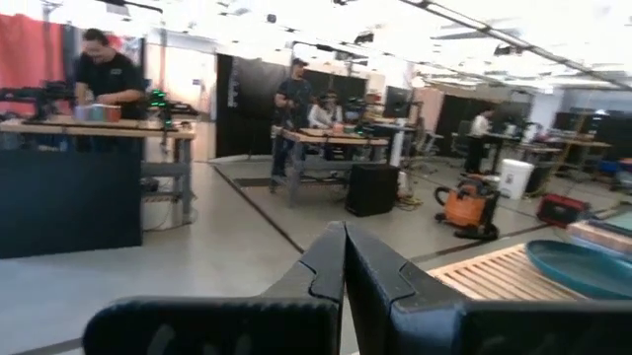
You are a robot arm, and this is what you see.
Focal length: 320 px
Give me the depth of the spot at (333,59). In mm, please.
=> 5250mm.
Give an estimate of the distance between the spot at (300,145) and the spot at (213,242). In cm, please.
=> 158.7cm.
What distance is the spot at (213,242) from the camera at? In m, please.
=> 2.760m.
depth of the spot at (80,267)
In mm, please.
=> 2166mm.
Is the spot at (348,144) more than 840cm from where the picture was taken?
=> No.
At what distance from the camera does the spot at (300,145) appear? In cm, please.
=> 382.4cm.
